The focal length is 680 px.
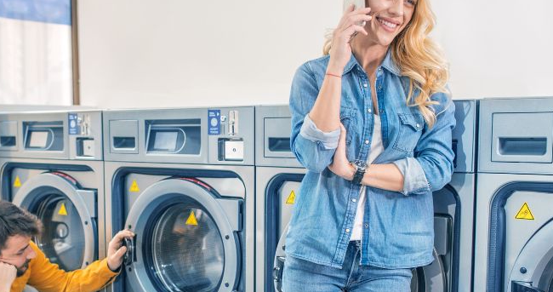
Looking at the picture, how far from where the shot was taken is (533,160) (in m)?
2.11

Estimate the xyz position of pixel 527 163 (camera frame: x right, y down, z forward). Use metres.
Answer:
(0.76, 0.06, 2.12)

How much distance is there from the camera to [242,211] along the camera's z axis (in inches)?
105

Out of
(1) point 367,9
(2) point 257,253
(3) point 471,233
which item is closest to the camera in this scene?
(1) point 367,9

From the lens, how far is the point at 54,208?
3336 mm

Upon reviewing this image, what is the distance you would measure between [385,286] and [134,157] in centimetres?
141

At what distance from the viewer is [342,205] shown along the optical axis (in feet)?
6.24

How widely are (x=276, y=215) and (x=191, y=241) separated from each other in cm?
49

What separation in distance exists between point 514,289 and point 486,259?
0.12 m

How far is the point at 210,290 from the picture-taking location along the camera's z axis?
284 centimetres

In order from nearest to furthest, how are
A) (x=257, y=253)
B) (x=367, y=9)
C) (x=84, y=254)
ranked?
1. (x=367, y=9)
2. (x=257, y=253)
3. (x=84, y=254)

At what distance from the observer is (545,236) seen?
2.11 metres

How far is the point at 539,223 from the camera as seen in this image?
2144 mm

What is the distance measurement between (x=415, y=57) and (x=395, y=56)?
6 cm

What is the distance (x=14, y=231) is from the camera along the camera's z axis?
2.50 meters

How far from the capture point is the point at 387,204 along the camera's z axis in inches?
75.2

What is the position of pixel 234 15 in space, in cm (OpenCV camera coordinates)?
(-21, -63, 330)

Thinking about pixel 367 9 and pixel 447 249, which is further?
pixel 447 249

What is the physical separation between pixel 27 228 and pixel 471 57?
1.82 meters

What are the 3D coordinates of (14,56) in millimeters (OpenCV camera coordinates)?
(-1808, -619, 4613)

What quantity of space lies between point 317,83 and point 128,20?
2.02 m

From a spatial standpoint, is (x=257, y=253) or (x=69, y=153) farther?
(x=69, y=153)

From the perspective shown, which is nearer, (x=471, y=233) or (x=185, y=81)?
(x=471, y=233)
